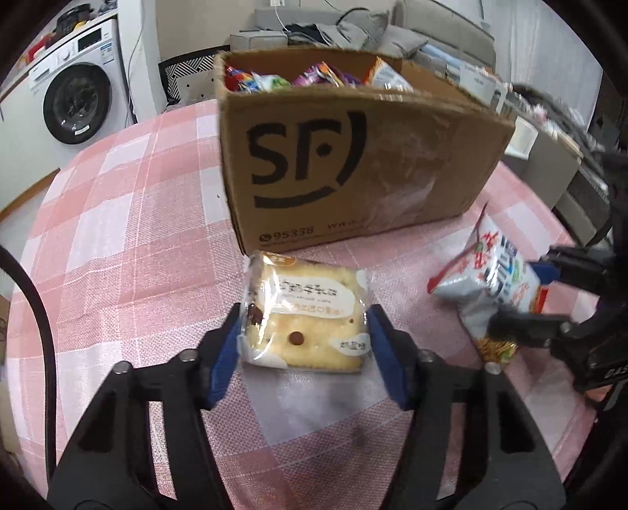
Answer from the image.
Give me the depth of the spot at (400, 256).
A: 1.6 inches
B: 3.3 inches
C: 7.1 inches
C
the camera and the tabletop near (129, 219) less than 14 inches apart?
A: Yes
B: No
A
Please identify which of the box near (353, 164) and the spot at (188, 296) is nearest the camera.
A: the box near (353, 164)
B: the spot at (188, 296)
A
Please tell me the depth of the spot at (313, 296) as seen from the camera.
A: 0.9 inches
B: 1.6 inches
C: 2.8 inches
D: 4.8 inches
D
